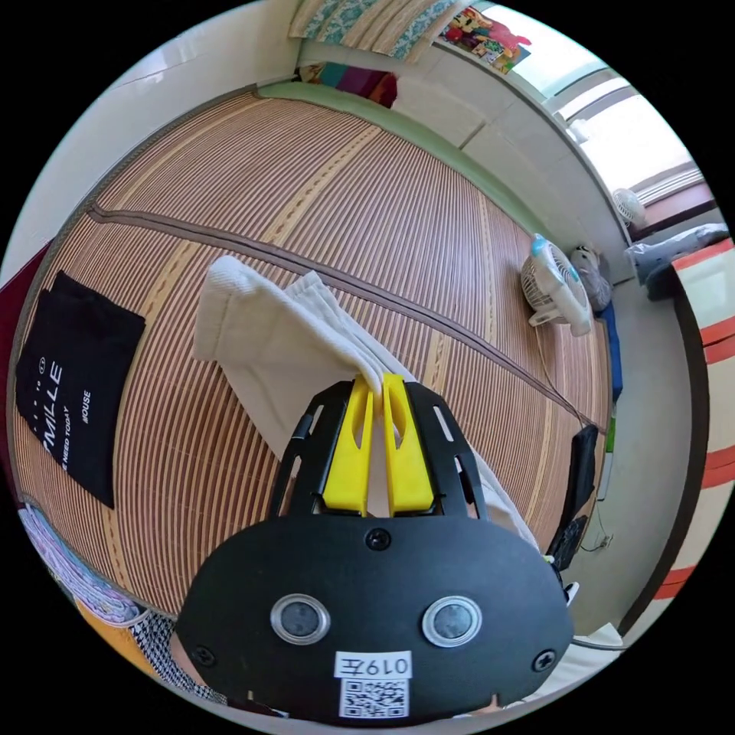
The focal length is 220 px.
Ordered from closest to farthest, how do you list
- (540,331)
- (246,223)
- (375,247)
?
(246,223)
(375,247)
(540,331)

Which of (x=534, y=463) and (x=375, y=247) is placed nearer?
(x=375, y=247)

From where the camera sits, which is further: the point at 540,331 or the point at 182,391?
the point at 540,331

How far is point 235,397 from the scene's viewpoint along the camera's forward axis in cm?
23.3

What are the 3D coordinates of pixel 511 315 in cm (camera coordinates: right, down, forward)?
(37.2, -15.6, 48.7)

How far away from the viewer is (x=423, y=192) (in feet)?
1.43

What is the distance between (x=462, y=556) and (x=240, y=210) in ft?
1.50

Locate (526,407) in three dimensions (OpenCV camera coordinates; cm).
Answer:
(38.8, 8.3, 45.3)

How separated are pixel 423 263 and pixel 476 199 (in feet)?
1.69

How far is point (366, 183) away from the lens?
368 mm

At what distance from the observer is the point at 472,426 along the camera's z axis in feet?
1.20

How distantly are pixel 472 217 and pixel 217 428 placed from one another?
0.79 m

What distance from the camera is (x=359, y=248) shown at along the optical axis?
0.33m

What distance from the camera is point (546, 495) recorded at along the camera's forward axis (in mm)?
462

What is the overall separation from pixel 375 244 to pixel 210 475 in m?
0.44

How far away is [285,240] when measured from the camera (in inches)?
11.27

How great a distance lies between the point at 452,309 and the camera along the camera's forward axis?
1.281 ft

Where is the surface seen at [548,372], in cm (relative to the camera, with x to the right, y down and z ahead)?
(55.3, -0.5, 53.7)

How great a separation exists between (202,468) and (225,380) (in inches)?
4.61

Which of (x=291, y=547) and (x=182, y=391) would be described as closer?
(x=291, y=547)

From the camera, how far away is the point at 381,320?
0.33 meters

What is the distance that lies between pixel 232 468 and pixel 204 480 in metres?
0.04

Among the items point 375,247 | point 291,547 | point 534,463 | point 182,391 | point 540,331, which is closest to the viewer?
point 291,547
